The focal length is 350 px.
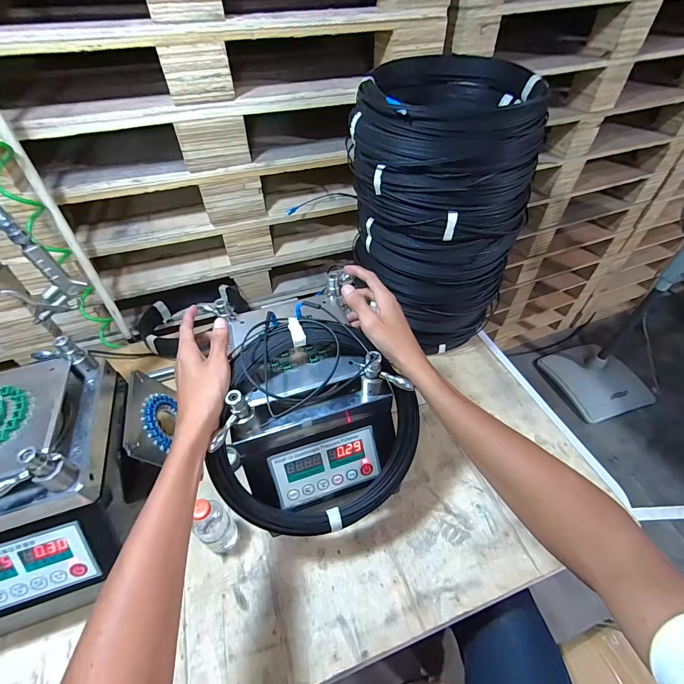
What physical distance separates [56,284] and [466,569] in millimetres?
773

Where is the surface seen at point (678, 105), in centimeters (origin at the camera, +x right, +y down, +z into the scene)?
(105.4, -73.9, 108.3)

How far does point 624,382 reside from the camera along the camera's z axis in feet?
5.25

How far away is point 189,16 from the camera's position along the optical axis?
582 mm

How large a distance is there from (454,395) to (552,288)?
5.009ft

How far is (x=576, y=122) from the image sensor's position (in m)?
0.98

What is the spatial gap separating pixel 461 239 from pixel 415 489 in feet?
1.44

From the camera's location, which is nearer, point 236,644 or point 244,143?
point 236,644

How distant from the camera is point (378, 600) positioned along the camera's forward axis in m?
0.51

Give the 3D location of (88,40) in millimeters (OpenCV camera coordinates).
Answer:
(-420, -500, 574)

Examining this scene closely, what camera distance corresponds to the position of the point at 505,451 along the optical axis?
35.2 cm

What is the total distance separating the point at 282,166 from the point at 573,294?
152.5 cm

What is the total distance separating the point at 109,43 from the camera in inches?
23.24

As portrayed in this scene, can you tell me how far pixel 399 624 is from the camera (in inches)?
19.45

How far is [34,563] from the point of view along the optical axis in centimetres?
43.2

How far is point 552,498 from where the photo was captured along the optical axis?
32.1cm

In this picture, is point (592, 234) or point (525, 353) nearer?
point (592, 234)

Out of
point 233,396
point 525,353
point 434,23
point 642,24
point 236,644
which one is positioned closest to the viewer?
point 233,396

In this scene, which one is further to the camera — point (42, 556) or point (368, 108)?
point (368, 108)

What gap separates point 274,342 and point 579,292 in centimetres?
175.1

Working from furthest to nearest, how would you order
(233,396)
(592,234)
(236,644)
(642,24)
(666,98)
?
1. (592,234)
2. (666,98)
3. (642,24)
4. (236,644)
5. (233,396)

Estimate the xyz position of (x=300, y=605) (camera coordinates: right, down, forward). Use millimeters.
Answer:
(-62, 391, 513)

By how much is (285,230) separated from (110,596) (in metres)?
0.99
